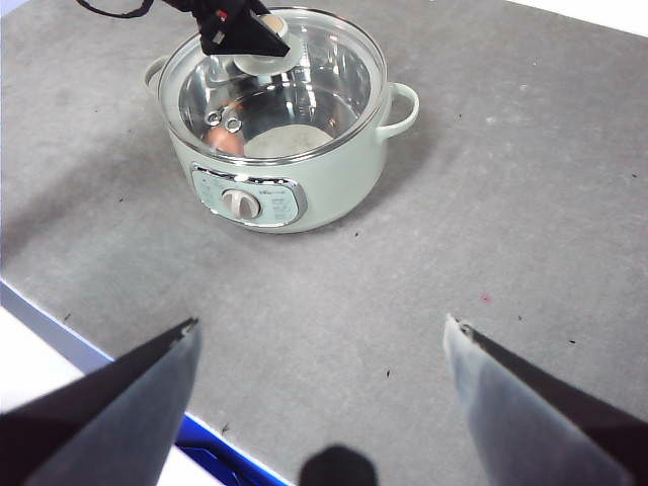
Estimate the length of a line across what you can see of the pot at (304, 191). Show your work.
Physical size ≈ 23.3 cm
Edge pixels: (184, 167), (386, 66)
Size in pixels = sqrt((386 - 184)^2 + (167 - 66)^2) = 226 px
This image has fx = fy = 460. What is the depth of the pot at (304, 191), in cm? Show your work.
Distance from the camera = focal length * physical size / size in pixels = 460 * 23.3 / 226 = 47.4 cm
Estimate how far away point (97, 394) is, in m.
0.084
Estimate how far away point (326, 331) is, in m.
0.469
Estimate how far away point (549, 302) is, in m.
0.474
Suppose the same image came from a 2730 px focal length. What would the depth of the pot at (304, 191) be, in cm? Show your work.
Distance from the camera = focal length * physical size / size in pixels = 2730 * 23.3 / 226 = 281.5 cm
